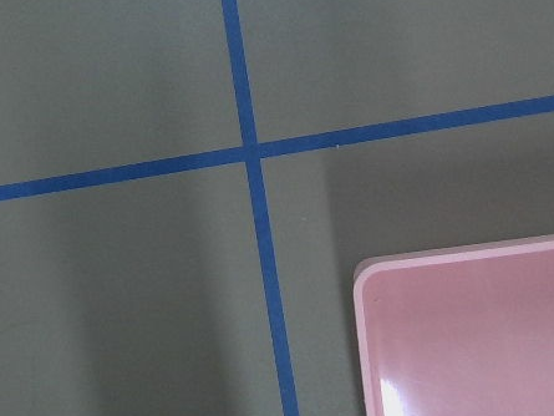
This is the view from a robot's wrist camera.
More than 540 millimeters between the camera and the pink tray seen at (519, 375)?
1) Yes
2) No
2) No

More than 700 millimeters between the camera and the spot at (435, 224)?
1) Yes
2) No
2) No

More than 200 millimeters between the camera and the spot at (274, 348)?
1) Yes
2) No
1) Yes

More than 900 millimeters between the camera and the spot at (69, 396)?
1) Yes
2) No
2) No

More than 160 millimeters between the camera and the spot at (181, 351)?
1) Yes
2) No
1) Yes

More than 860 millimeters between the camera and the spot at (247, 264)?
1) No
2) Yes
1) No

